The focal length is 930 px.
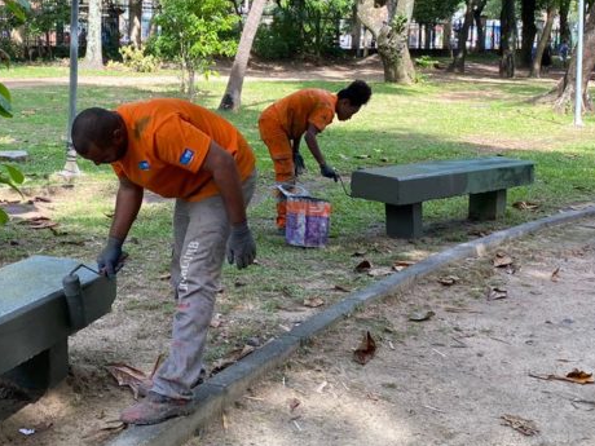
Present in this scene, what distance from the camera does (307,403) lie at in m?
4.40

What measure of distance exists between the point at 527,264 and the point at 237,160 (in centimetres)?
392

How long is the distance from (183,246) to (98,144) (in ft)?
2.26

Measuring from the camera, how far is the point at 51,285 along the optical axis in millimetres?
4042

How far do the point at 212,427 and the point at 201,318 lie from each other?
504 mm

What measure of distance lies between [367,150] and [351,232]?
17.1 feet

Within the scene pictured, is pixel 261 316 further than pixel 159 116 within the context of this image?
Yes

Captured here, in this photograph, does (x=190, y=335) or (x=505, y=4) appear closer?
(x=190, y=335)

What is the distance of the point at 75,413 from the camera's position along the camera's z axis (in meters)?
4.04

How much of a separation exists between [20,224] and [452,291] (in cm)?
344

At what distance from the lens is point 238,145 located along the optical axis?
4048 mm

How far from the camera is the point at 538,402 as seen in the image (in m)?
4.63

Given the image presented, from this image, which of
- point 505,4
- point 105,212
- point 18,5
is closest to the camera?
point 18,5

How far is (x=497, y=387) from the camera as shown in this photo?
4808 millimetres

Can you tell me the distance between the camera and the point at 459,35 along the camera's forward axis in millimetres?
42606

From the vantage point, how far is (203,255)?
3870 mm

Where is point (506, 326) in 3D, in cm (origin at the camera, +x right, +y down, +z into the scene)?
(122, 60, 581)

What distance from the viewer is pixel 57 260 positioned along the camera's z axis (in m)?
4.52

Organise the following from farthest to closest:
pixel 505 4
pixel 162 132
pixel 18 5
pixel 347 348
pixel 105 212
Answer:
pixel 505 4, pixel 105 212, pixel 18 5, pixel 347 348, pixel 162 132

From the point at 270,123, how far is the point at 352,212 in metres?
1.49

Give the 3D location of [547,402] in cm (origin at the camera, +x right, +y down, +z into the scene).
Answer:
(115, 83, 463)

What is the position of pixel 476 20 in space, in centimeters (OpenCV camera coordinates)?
(1004, -1153, 5347)

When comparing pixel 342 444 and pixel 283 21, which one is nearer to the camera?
pixel 342 444
